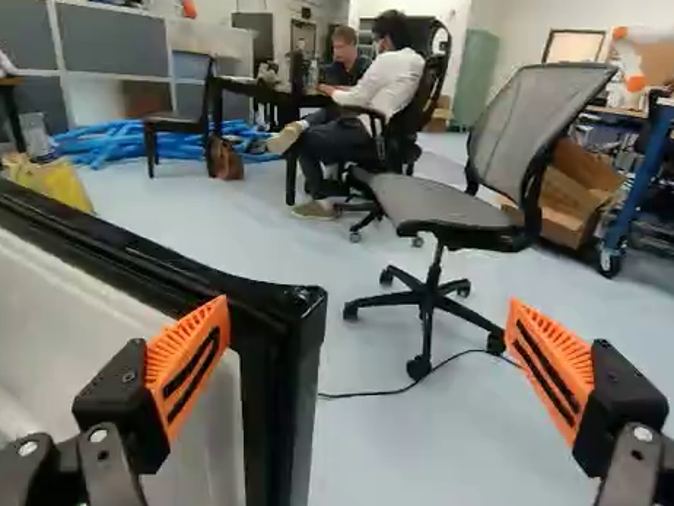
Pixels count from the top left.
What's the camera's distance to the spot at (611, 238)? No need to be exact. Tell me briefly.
It's 6 feet away.
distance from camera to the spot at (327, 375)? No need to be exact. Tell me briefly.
Around 4 feet.
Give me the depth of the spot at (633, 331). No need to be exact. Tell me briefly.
Maybe 5 feet.
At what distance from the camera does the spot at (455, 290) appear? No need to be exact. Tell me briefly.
Roughly 6 feet.
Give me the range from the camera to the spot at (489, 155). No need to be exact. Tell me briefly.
About 4 feet.
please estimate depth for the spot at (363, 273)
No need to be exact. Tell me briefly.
6 feet, roughly.
